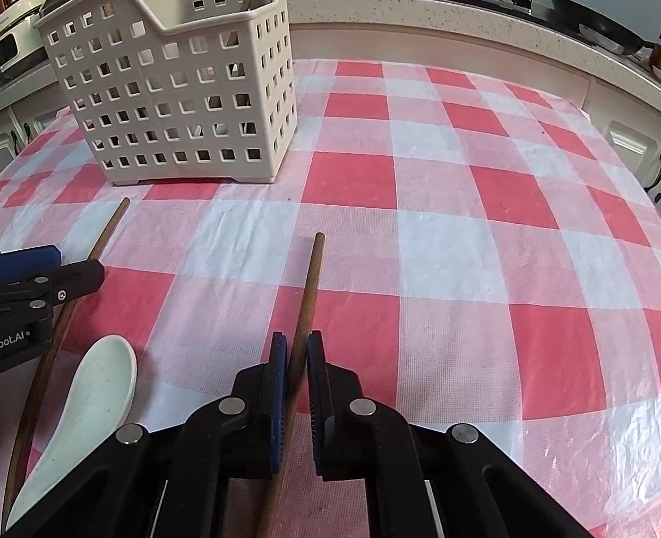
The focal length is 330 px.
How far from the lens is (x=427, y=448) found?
0.072 meters

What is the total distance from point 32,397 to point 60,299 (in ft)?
0.211

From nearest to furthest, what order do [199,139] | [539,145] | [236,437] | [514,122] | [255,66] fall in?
[236,437]
[255,66]
[199,139]
[539,145]
[514,122]

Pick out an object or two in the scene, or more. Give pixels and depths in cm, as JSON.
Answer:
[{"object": "white ceramic spoon", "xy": [92, 391], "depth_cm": 10.4}, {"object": "tablecloth", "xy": [479, 258], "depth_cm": 16.3}, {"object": "beige perforated utensil basket", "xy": [177, 88], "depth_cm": 14.7}, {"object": "brown wooden chopstick", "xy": [102, 242], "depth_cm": 17.4}]

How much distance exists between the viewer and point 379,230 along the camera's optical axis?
0.576 ft

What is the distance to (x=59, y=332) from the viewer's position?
0.134 meters

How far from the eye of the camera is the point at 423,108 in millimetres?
275

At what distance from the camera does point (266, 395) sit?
3.31 inches

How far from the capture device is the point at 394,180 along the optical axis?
0.665ft

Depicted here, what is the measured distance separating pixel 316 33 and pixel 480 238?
0.347 meters

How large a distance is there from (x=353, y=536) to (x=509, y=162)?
0.846 feet

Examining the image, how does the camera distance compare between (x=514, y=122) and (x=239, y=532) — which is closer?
(x=239, y=532)

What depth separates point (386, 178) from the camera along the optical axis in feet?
0.668

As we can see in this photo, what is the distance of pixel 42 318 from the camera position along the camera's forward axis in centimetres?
8.6

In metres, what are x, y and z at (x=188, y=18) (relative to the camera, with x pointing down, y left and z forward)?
(-0.176, 0.093, 0.163)

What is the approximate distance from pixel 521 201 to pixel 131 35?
0.258m

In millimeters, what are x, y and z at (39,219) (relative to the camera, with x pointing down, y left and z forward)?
(-42, 248, 196)

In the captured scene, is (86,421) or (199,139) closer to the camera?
(86,421)
